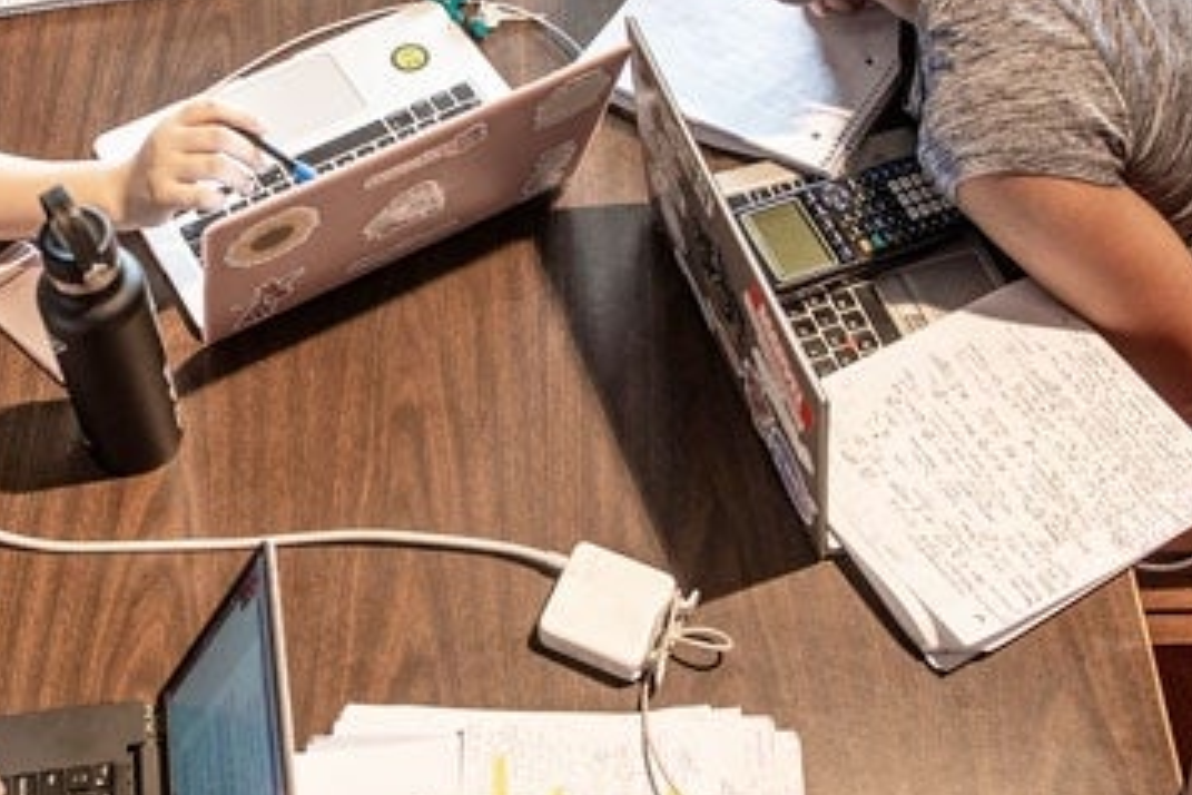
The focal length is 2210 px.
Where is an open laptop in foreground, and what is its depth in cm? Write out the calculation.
Pixel: (372, 165)
Edge pixels: (158, 258), (626, 51)
Apparent size = sqrt((626 - 158)^2 + (258 - 51)^2) = 512 px
Real size: about 30.5 cm
Depth = focal length * real size / apparent size = 2210 * 30.5 / 512 = 131.7 cm
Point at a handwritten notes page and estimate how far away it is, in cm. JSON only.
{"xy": [1006, 472], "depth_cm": 125.9}
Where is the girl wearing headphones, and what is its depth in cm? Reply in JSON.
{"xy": [1066, 51], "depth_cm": 127.5}
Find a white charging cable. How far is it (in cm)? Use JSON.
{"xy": [195, 542], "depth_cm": 126.1}
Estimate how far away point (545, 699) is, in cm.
120.3
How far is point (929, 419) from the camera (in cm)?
128.1
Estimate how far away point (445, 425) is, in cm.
130.9
